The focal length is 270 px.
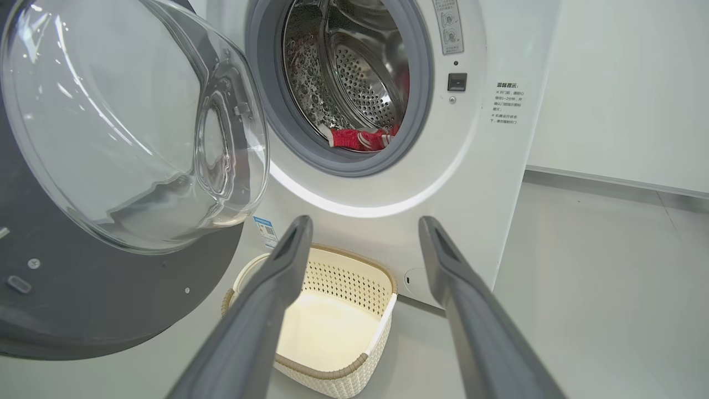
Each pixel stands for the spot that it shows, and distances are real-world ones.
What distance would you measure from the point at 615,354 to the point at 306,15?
3.006 ft

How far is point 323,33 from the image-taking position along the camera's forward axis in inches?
26.81

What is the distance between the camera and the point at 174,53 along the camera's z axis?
0.249m

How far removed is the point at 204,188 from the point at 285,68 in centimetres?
34.3

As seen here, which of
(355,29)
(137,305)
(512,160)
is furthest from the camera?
(355,29)

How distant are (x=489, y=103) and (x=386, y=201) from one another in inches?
8.53

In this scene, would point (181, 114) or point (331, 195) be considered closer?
point (181, 114)

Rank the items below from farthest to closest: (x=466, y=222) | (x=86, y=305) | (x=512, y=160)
(x=466, y=222) → (x=512, y=160) → (x=86, y=305)

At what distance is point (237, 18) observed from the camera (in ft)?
1.336

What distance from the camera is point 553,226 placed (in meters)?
0.749

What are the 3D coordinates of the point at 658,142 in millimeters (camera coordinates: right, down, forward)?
(797, -195, 677)

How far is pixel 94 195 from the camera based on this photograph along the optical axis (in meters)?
0.212

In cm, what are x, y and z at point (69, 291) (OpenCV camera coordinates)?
(-20.9, 5.4, 19.3)

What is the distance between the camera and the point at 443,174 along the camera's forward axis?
392 millimetres

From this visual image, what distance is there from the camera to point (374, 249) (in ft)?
1.756

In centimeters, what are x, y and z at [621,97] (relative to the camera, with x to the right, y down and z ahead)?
(67.7, -30.3, 66.2)

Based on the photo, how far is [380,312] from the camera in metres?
0.558

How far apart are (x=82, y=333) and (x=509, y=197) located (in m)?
0.451

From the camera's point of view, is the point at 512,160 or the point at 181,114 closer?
the point at 181,114

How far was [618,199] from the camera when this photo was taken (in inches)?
32.06

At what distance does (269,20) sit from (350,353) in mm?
580

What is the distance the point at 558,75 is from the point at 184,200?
900mm

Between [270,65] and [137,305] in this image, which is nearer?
[137,305]
